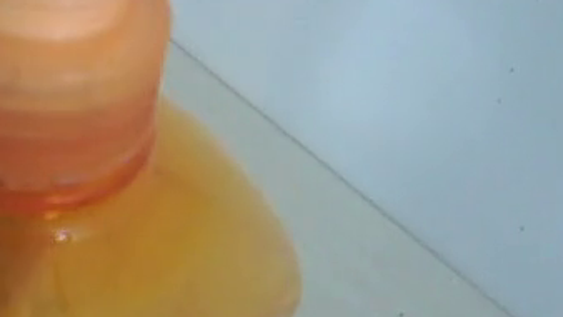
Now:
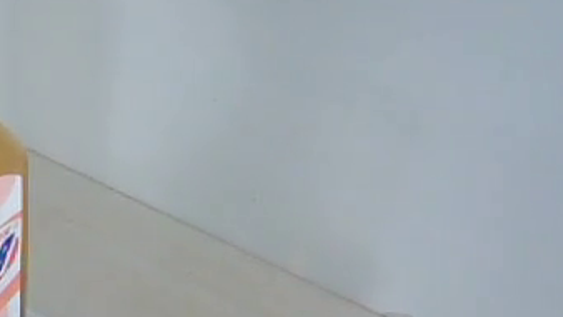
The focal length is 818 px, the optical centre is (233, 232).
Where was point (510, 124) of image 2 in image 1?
out of view
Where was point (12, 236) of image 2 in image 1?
out of view
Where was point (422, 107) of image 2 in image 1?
out of view
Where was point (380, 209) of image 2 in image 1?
out of view
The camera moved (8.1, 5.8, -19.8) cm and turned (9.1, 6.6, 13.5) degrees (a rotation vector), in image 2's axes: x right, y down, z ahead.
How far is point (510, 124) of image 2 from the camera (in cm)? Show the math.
Match in image 1: out of view, so can't triangulate
Depth by eye ≈ 48.8 cm
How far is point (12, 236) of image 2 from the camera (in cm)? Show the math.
Match in image 1: out of view, so can't triangulate
Depth by eye ≈ 33.9 cm
